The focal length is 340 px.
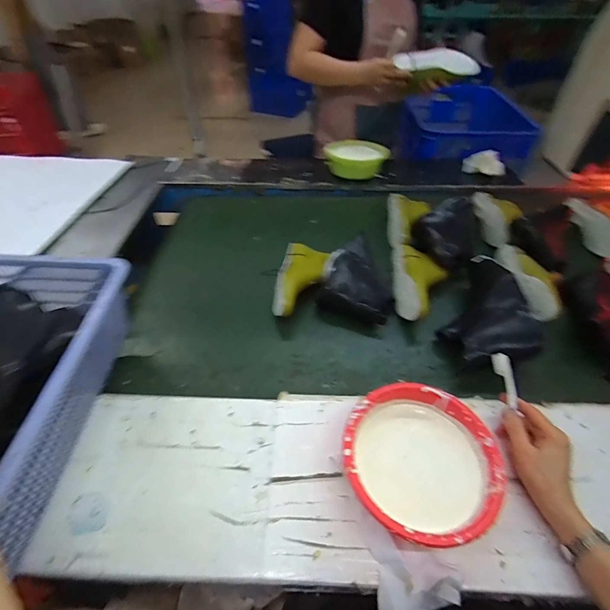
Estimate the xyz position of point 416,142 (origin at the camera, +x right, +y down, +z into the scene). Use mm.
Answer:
(395, -577, 1214)

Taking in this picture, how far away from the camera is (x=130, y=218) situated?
0.979 meters

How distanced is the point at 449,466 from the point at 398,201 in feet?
2.262

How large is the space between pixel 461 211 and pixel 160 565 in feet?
2.975

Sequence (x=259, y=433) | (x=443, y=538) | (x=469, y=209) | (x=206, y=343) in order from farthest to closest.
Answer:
(x=469, y=209) > (x=206, y=343) > (x=259, y=433) > (x=443, y=538)

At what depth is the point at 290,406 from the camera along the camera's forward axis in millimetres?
549

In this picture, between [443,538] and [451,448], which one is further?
[451,448]

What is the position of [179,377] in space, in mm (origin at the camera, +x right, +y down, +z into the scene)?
(-230, 132, 628)

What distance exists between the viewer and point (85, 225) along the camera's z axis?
0.933m

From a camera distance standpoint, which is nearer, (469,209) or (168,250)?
(469,209)

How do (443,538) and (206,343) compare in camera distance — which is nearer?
(443,538)

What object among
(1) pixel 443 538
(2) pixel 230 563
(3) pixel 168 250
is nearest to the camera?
(1) pixel 443 538

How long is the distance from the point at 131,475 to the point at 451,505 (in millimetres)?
425

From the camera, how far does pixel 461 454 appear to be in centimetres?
46.0

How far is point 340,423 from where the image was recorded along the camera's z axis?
0.521 metres

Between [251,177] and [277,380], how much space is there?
77.6 centimetres

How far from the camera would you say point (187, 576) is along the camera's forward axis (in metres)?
0.402

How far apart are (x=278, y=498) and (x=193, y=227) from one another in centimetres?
88.0

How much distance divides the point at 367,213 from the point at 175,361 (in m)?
0.661

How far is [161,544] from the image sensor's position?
420 mm

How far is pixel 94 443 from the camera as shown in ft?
1.651

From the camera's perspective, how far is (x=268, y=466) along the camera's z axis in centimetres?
49.3

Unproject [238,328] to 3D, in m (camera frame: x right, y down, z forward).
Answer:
(-0.139, 0.049, 0.719)
